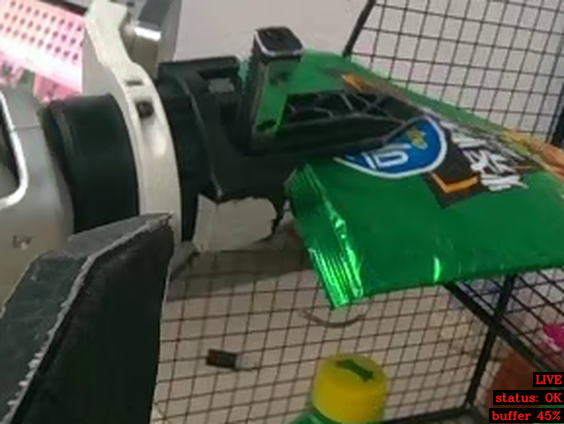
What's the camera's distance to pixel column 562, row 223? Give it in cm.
~26.6 cm

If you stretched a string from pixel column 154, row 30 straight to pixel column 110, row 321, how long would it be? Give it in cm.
~18.2 cm

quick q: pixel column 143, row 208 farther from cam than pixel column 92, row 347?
Yes

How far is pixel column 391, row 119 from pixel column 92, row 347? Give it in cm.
~19.9 cm

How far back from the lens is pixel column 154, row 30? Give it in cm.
~24.8 cm

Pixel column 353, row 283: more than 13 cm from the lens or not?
Yes

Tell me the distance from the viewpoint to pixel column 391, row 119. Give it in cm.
~26.2 cm

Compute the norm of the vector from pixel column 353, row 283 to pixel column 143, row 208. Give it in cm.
~6.4 cm

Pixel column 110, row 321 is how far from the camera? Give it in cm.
~8.1 cm

